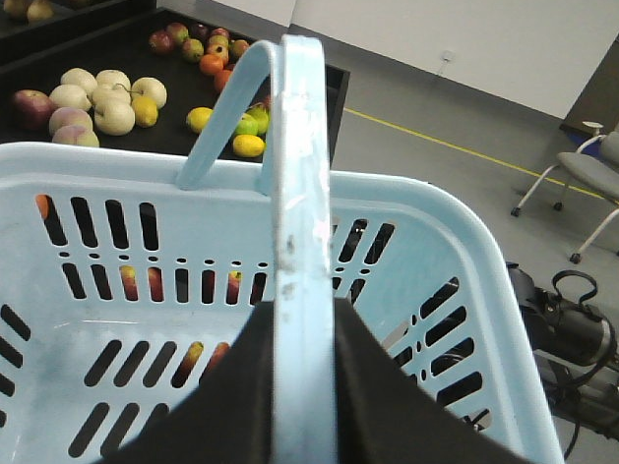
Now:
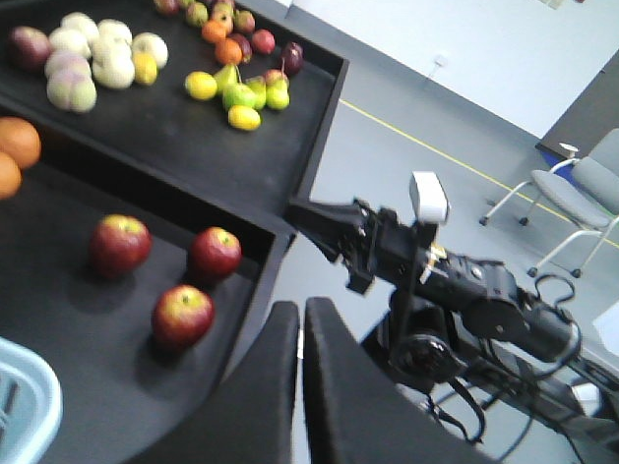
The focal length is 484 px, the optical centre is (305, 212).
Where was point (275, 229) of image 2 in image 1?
hidden
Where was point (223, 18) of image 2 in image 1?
[219, 49]
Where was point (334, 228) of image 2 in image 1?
moved
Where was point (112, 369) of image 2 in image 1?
hidden
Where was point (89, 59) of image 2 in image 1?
[89, 111]
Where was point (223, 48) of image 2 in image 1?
[222, 79]
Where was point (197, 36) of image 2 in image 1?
[195, 71]
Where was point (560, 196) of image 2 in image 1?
[590, 175]
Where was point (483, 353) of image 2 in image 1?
moved
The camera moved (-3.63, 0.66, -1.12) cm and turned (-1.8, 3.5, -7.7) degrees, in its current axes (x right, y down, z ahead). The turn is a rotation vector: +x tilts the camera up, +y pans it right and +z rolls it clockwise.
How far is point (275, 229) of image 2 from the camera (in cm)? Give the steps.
In image 1: hidden, so can't triangulate
Estimated depth ~ 78.4 cm
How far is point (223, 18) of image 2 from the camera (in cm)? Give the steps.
In image 1: (219, 49)
Lens distortion: small
Without the rotation = (219, 49) rotated by (1.8, -3.5, 7.7) degrees = (211, 18)
Shift in x = 211 - 223 = -12 px
Pixels from centre = 211 - 305 = -94 px
Depth = (focal length * move right - pixels from centre * move ahead) / shift = (484 * (-3.63) - (-94) * (-1.12)) / (-12) = (-1756.92 - 105.28) / (-12) = -1862.2 / (-12) = 155.2 cm
